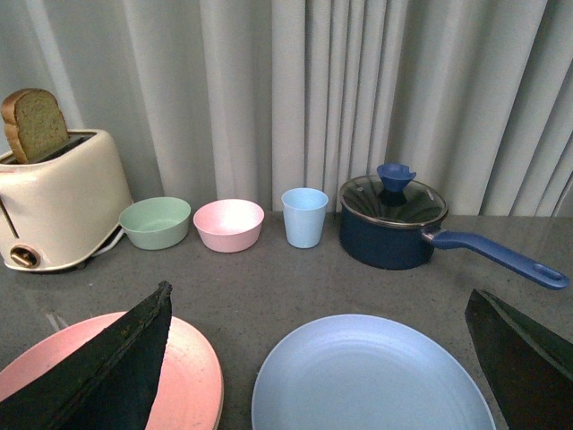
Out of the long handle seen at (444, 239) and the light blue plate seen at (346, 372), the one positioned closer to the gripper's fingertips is the light blue plate.
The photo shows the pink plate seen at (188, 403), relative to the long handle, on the left.
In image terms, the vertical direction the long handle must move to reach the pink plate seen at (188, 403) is down.
